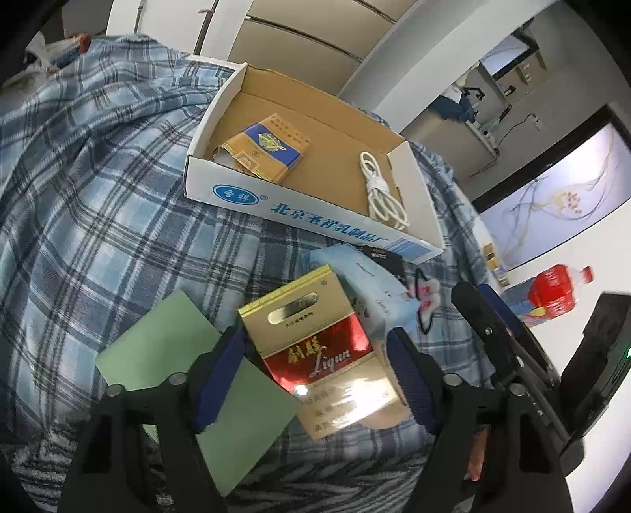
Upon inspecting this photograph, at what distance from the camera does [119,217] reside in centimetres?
12.0

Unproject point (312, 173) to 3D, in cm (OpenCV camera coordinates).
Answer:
(-0.3, -9.0, 22.3)

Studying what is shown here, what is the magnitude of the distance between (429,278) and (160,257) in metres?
0.262

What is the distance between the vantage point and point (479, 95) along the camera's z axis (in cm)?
105.0

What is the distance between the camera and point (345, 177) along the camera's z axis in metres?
0.248

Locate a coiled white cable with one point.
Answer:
[384,193]

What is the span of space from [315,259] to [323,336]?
0.186ft

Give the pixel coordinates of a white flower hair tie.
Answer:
[423, 300]

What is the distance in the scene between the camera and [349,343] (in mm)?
122

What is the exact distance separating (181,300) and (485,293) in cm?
23.7

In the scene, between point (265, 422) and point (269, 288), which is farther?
point (269, 288)

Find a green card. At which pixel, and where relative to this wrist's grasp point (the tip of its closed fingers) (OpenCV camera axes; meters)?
(164, 349), offset (-0.077, 0.007, -0.029)

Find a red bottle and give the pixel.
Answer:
[557, 287]

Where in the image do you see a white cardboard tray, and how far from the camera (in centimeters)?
(276,209), 16.2 centimeters

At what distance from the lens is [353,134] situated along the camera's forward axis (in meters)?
0.290

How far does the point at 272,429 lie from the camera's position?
0.335 feet

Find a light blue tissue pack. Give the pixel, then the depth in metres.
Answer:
[374,287], 0.140 metres

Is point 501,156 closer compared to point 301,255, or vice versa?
point 301,255

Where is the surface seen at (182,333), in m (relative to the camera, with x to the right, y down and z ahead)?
(-0.069, 0.035, 0.109)

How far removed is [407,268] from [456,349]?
0.117 metres

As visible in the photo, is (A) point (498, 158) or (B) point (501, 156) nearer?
(A) point (498, 158)

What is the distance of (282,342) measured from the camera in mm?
121

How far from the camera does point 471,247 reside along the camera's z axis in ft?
0.931
